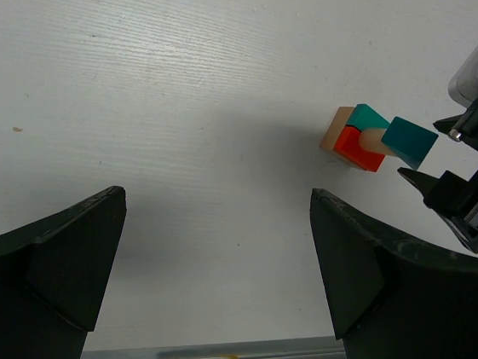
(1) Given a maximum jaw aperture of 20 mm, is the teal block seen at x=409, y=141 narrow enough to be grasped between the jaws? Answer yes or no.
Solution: No.
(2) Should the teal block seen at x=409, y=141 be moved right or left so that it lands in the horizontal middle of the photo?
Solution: left
